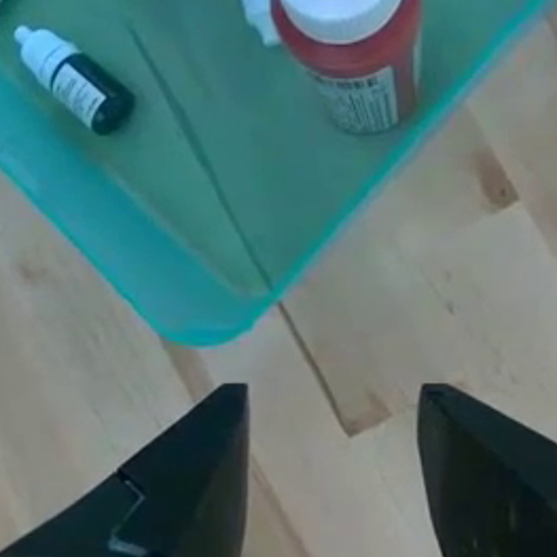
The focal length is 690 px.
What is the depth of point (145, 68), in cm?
24.6
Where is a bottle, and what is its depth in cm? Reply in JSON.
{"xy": [85, 87], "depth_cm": 23.3}
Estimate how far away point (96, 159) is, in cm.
25.1
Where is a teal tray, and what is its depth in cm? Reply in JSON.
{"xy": [204, 200], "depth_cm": 24.4}
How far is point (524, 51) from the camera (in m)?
0.222
